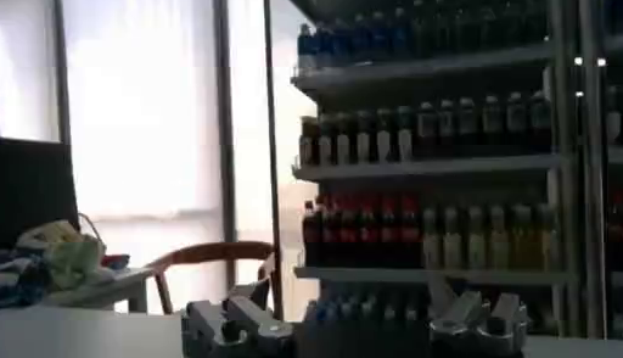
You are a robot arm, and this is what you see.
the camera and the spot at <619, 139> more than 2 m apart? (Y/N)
N
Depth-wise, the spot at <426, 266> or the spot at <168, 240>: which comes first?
the spot at <426, 266>
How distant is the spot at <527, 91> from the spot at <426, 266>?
0.73 m
